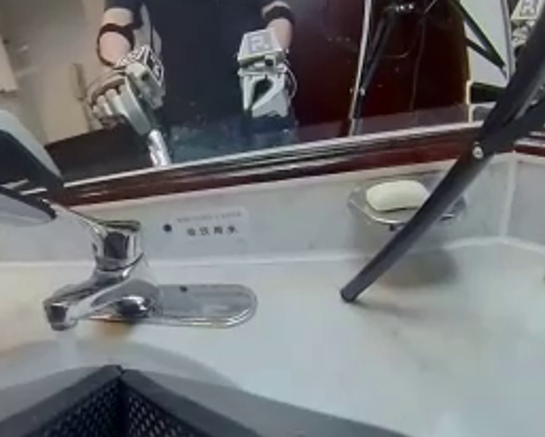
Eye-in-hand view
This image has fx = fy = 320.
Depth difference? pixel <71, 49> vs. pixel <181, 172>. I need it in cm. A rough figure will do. Approximately 108 cm.
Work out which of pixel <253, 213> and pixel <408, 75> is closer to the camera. Pixel <253, 213>.
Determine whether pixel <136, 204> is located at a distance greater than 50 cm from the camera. No.
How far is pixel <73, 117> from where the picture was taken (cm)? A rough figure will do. Approximately 163 cm.
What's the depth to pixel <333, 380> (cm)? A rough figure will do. Approximately 26 cm.
